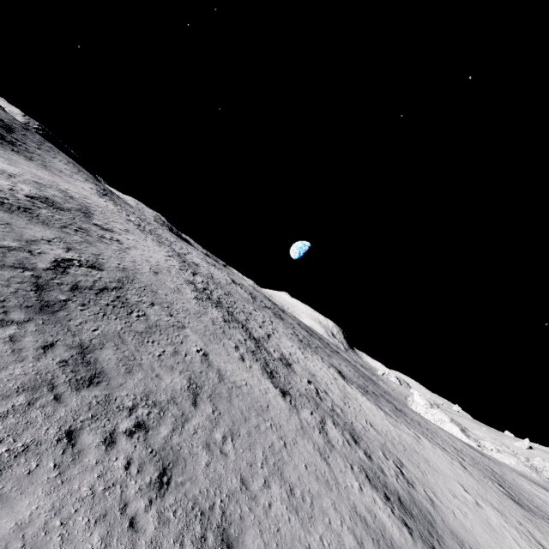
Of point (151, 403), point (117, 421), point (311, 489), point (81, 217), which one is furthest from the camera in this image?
point (81, 217)

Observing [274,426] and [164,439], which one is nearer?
[164,439]

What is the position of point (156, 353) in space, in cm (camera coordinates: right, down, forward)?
(-578, 389, 1345)

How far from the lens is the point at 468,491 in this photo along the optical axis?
21938mm

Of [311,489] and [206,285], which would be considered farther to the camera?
[206,285]

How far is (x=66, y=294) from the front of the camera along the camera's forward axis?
515 inches

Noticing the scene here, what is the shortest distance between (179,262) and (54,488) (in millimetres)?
35137

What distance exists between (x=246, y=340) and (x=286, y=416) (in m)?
9.27

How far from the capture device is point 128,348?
40.7 feet

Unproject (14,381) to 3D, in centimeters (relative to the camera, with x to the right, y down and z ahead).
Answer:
(-737, 302, 777)

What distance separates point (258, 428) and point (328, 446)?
5185 millimetres

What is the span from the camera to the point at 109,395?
9398mm

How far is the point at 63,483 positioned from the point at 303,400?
51.3ft

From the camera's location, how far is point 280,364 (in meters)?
24.4

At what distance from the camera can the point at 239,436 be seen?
11.8 metres

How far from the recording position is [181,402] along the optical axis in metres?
11.4

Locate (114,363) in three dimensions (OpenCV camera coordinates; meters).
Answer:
(-6.40, 3.55, 10.98)

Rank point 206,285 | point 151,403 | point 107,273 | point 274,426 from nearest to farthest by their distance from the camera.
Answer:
1. point 151,403
2. point 274,426
3. point 107,273
4. point 206,285

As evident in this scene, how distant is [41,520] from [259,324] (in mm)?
28933

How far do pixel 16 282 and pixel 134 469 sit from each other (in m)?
9.40

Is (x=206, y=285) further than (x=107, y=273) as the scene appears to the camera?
Yes

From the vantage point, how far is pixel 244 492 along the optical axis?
30.6 ft

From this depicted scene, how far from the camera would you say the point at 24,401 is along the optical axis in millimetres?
7473
